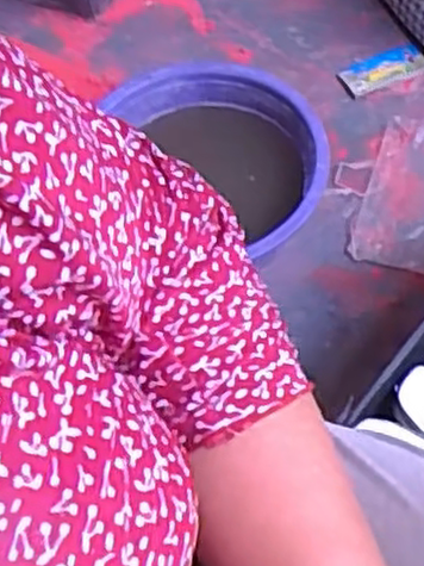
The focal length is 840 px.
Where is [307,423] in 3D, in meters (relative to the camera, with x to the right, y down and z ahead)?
(0.042, 0.061, 0.374)

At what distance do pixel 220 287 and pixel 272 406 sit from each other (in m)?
0.058

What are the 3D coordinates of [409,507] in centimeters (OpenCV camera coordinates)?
(9.4, 10.5, 40.3)

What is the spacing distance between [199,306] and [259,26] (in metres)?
0.964

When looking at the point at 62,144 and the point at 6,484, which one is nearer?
the point at 6,484

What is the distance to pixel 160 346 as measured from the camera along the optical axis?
1.234ft

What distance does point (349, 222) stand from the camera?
1011mm

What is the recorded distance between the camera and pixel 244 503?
354 mm

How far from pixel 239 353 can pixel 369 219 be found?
66.3 centimetres

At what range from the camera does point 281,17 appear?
1242 mm

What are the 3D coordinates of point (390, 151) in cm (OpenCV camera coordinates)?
(22.8, -16.8, 105.6)

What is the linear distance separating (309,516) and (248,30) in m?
1.028

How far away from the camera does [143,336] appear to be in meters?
0.377

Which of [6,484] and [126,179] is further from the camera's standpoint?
[126,179]

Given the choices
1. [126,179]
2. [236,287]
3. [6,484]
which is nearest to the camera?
[6,484]

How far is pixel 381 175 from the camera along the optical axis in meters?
1.034

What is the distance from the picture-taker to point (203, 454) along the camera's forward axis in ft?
1.203

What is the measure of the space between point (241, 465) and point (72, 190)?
0.135 m

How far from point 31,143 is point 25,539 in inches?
4.95

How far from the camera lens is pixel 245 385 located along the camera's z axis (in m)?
0.374

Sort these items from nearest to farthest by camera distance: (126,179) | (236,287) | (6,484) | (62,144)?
(6,484) < (62,144) < (126,179) < (236,287)

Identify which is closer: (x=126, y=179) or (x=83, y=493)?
(x=83, y=493)

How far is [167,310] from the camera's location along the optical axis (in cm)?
37.8
